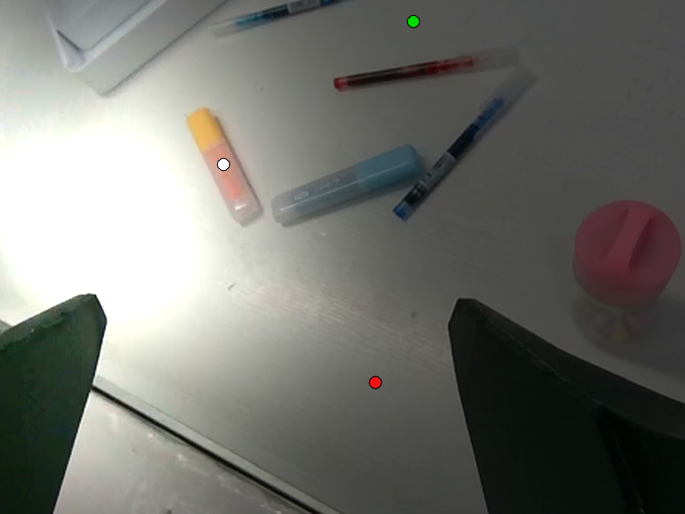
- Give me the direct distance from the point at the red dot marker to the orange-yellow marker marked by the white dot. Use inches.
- The estimated distance from the orange-yellow marker marked by the white dot to the point at the red dot marker is 8.6 in.
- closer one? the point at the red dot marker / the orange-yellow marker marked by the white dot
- Checking the point at the red dot marker against the orange-yellow marker marked by the white dot, the one with less depth is the point at the red dot marker.
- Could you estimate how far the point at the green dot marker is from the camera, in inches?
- The depth of the point at the green dot marker is 19.5 in.
